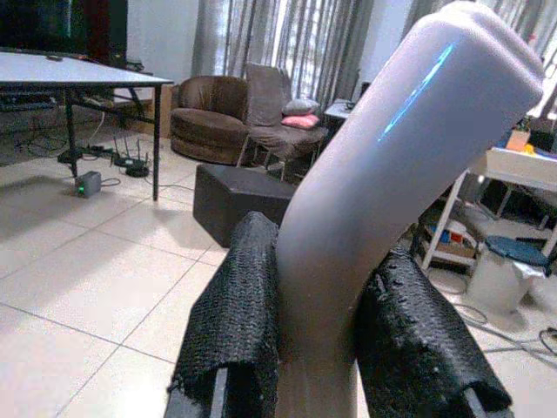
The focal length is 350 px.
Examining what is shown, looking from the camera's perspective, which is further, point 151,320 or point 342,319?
point 151,320

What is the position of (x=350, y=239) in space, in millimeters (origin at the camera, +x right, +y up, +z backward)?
(13, -6, -65)

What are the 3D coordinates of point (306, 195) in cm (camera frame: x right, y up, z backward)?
(0.6, 0.2, -7.1)

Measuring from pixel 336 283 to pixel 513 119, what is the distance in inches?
1.74

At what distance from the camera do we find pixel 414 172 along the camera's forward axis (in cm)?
6.3

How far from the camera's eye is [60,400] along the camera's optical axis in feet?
2.65

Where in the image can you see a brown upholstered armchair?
(266, 108)

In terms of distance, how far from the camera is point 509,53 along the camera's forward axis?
0.201 ft

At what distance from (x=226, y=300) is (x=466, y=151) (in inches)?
1.98

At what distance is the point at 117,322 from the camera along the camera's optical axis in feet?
3.39

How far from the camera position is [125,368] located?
2.963 ft

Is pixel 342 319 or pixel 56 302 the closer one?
pixel 342 319

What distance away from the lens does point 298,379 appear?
7.9cm

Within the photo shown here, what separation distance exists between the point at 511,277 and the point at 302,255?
1.56 m

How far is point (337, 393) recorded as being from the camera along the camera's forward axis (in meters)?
0.08

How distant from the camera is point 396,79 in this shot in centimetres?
6.5
